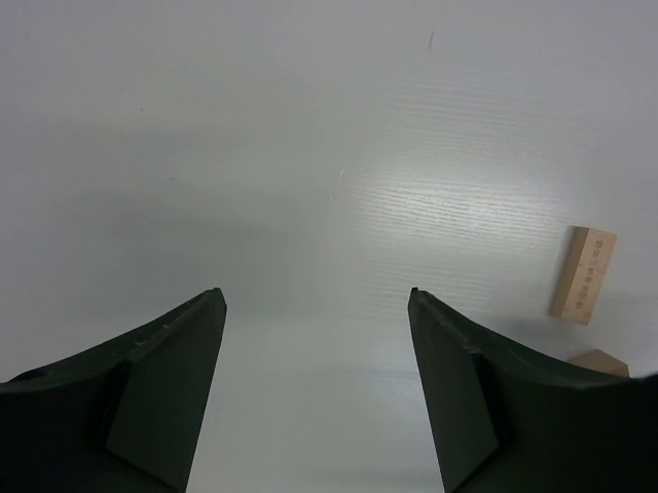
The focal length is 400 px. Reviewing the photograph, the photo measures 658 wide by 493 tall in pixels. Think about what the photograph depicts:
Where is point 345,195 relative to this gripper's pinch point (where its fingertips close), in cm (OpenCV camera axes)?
(1.6, -5.7, 15.3)

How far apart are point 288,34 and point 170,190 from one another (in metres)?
0.141

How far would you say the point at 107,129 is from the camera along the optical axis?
286mm

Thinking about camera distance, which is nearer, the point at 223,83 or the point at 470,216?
the point at 223,83

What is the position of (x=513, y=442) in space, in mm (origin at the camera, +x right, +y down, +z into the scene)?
(30, 32, 65)

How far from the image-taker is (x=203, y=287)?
1.002ft

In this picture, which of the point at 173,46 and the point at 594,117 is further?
the point at 594,117

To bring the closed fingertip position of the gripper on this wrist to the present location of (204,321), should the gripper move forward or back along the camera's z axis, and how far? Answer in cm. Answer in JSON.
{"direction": "back", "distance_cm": 2.1}

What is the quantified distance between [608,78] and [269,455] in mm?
396

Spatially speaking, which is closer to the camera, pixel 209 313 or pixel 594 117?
pixel 209 313

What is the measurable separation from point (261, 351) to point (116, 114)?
8.05 inches

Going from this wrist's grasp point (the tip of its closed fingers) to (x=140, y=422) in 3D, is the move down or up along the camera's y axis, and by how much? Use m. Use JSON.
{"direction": "down", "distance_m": 0.019}

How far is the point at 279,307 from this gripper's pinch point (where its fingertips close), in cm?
16.8

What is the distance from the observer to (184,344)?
111 mm

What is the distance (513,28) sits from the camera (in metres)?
0.292

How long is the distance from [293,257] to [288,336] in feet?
0.206

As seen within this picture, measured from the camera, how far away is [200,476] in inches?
12.86

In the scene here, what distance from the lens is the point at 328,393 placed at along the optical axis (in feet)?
1.060

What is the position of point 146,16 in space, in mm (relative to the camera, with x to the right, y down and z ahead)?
(-130, -160, 277)

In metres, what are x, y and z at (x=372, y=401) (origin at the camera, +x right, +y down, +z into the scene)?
(0.032, 0.125, 0.326)

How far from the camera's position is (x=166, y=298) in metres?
0.305

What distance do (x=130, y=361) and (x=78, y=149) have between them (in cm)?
26.5

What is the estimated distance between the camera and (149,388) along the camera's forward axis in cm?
9.0

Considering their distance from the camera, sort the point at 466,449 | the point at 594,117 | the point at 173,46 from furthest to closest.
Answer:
the point at 594,117
the point at 173,46
the point at 466,449

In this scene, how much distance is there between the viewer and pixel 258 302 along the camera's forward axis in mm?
310

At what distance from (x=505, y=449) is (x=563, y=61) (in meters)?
0.321

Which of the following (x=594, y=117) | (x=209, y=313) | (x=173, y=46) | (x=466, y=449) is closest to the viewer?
(x=466, y=449)
